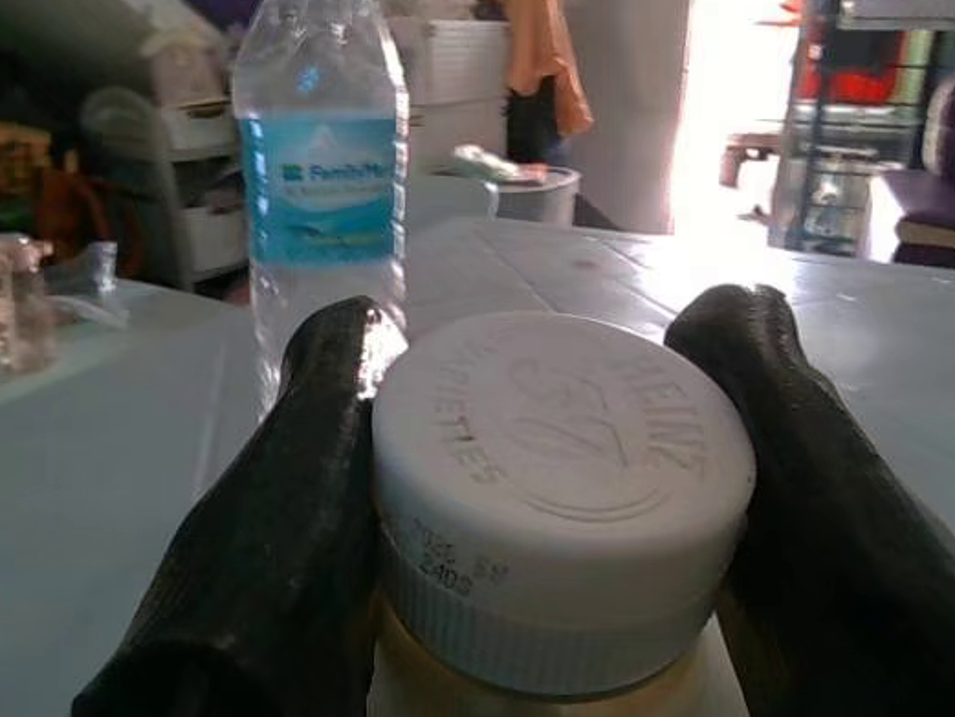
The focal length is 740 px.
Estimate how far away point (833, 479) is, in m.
0.06
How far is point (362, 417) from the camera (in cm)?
7.2
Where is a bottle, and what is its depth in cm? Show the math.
Pixel: (319, 94)
Opposite edges: (244, 162), (406, 147)
Apparent size = sqrt((406 - 244)^2 + (162 - 147)^2) = 163 px
Actual size ≈ 5.4 cm
Distance from the camera = focal length * actual size / apparent size = 740 * 5.4 / 163 = 24.5 cm
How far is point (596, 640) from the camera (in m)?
0.06
